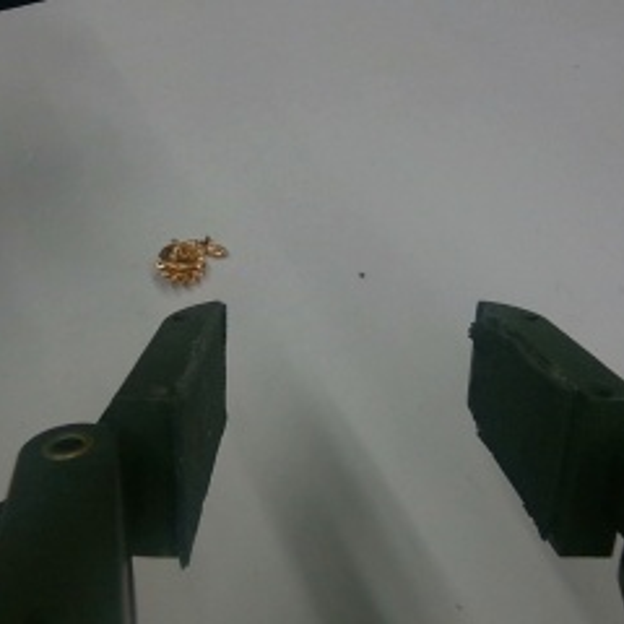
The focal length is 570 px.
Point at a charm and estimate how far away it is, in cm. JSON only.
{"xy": [188, 261], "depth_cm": 17.1}
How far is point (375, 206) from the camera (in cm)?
18.5
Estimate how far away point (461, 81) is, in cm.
22.5
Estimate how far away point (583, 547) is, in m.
0.07
